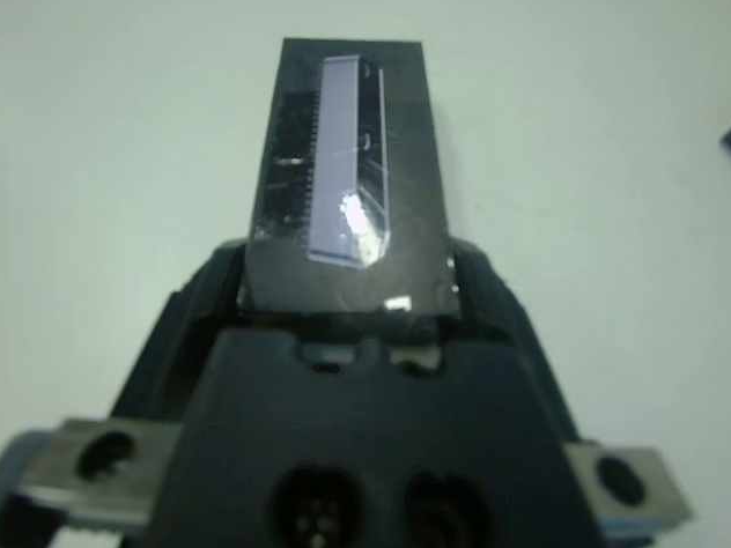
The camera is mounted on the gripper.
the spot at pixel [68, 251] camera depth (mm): 145
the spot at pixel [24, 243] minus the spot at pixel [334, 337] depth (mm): 60
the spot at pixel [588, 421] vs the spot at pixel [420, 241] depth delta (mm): 41
